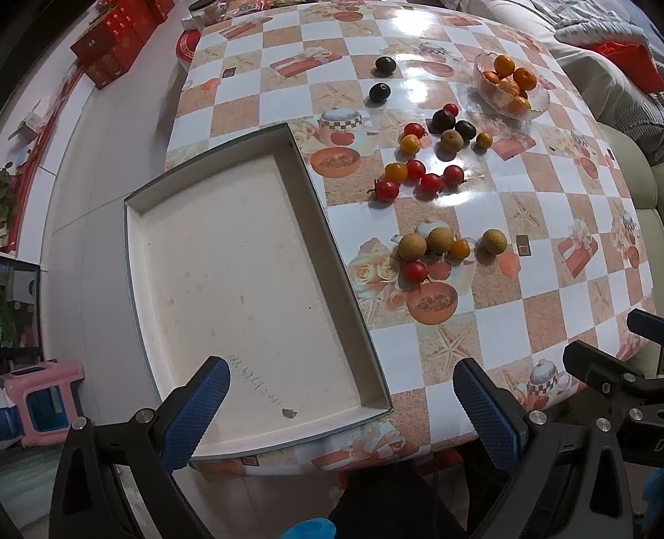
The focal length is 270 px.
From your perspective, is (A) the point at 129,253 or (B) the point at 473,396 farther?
(A) the point at 129,253

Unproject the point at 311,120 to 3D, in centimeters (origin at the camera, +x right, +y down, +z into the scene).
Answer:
(-2.5, -17.5, 28.3)

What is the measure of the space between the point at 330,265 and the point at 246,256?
0.082 meters

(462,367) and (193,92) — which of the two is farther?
(193,92)

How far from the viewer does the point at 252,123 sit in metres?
0.286

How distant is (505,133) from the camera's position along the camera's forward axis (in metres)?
0.276

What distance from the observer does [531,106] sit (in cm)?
27.2

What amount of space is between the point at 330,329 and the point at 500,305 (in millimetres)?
177

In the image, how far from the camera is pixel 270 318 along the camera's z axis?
0.238 meters

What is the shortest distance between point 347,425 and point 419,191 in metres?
0.234

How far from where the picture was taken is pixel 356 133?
0.911ft

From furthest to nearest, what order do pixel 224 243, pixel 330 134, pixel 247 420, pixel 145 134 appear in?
pixel 145 134 > pixel 330 134 > pixel 224 243 > pixel 247 420

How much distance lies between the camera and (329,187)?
26.6 cm

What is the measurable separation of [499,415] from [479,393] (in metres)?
0.015

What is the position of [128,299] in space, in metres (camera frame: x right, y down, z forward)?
(-0.802, 0.107, 0.834)

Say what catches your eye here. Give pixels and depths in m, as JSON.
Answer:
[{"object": "white tray", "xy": [250, 279], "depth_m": 0.246}]

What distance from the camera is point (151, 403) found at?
0.763 meters

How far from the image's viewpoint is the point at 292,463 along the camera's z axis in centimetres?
21.3
